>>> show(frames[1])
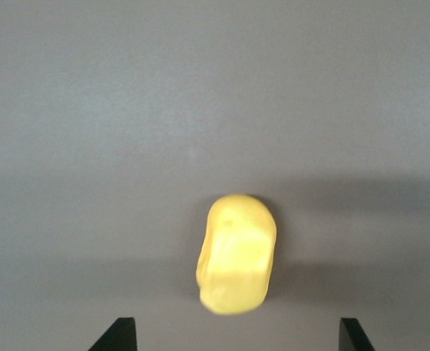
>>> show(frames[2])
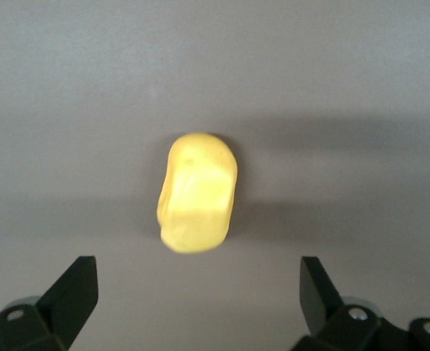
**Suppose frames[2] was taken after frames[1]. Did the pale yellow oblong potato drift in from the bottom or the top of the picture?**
The bottom

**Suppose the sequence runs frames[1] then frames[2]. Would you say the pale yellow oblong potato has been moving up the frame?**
Yes

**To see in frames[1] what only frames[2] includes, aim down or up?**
Down

